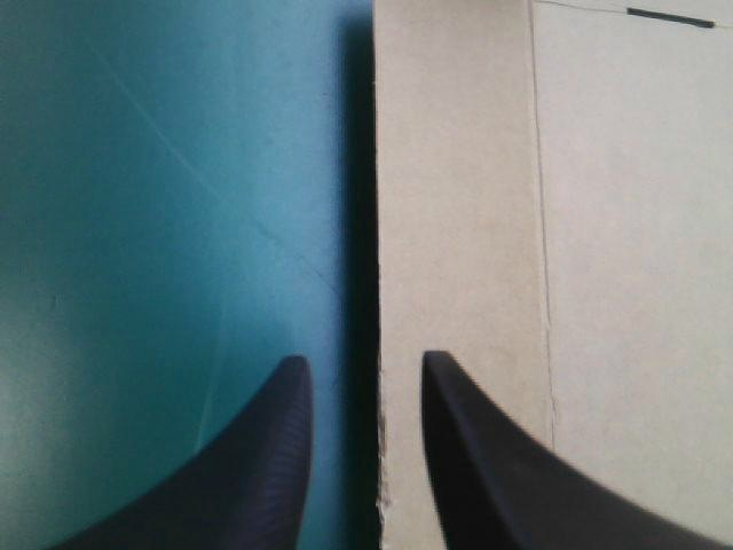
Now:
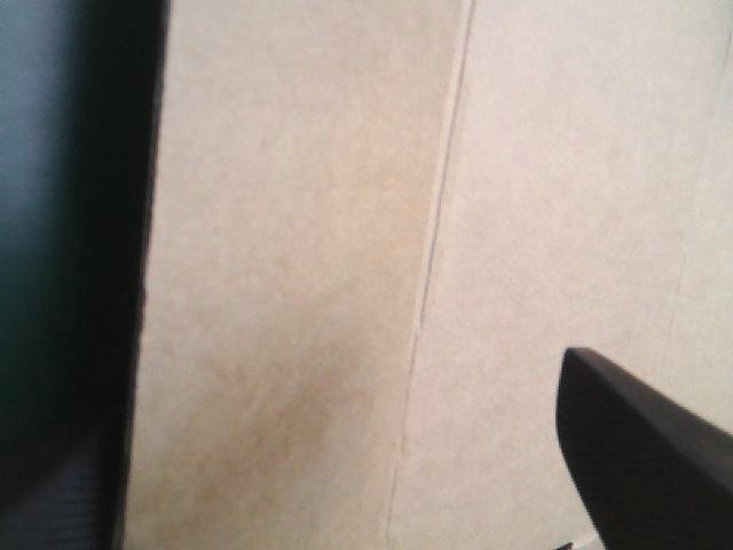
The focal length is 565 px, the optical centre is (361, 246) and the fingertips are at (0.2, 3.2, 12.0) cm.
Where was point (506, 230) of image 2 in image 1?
[606, 262]
